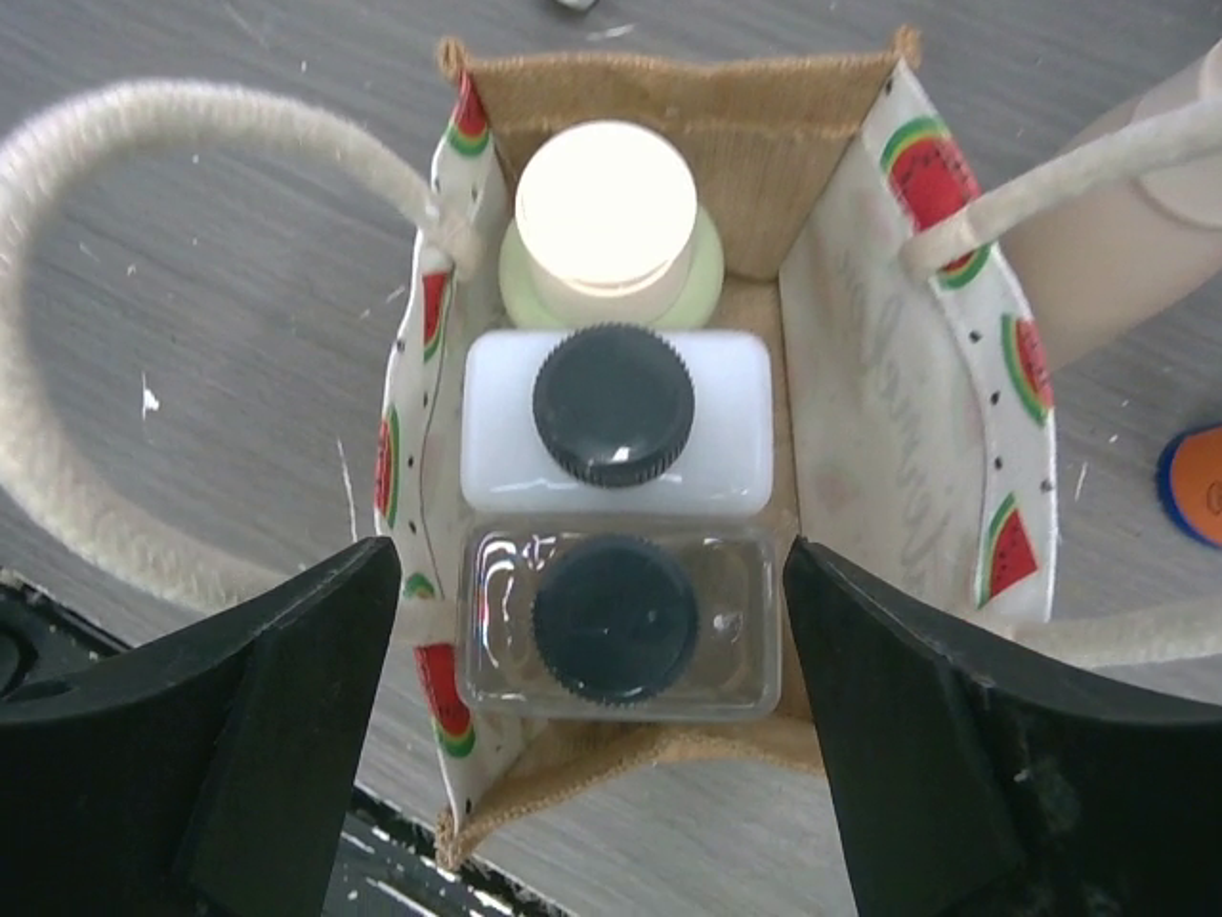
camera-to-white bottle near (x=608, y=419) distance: 16 cm
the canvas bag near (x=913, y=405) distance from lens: 25 cm
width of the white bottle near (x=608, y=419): 4 cm
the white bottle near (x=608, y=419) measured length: 7 cm
